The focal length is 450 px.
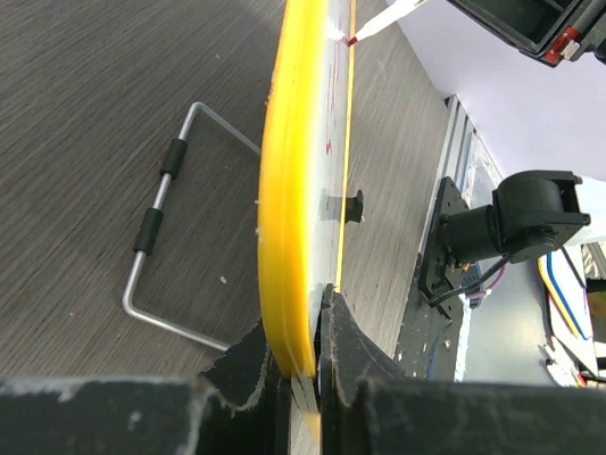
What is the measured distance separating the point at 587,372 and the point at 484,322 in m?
0.477

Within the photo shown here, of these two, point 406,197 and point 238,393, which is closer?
point 238,393

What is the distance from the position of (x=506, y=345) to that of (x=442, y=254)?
0.213 m

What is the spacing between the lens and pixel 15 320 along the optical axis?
0.643ft

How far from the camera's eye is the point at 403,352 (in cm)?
42.0

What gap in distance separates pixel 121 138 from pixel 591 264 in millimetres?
1544

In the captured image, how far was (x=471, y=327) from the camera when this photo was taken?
1.799 ft

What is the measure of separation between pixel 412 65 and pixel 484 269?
11.91 inches

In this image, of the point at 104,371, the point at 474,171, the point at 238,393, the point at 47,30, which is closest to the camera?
the point at 238,393

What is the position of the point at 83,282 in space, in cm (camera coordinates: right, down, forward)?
(-10.9, 2.8, 22.2)

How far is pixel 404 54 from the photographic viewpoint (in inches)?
24.49

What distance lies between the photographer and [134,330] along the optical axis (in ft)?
0.770

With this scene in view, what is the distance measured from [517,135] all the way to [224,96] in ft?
1.976

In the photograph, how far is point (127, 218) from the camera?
0.819 feet

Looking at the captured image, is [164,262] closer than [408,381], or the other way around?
[408,381]

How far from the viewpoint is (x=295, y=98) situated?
0.072m

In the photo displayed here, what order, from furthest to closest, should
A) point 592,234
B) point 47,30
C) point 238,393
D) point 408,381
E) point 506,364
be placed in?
point 506,364 → point 592,234 → point 47,30 → point 238,393 → point 408,381

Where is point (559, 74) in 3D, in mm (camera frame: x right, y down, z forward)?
(382, -227, 660)

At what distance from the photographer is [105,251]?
23.5cm

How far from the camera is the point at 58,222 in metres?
0.221

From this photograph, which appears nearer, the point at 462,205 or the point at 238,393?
the point at 238,393

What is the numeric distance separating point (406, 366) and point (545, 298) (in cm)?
54.2

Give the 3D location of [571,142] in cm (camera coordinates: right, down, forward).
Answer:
(44.6, -14.1, 73.3)
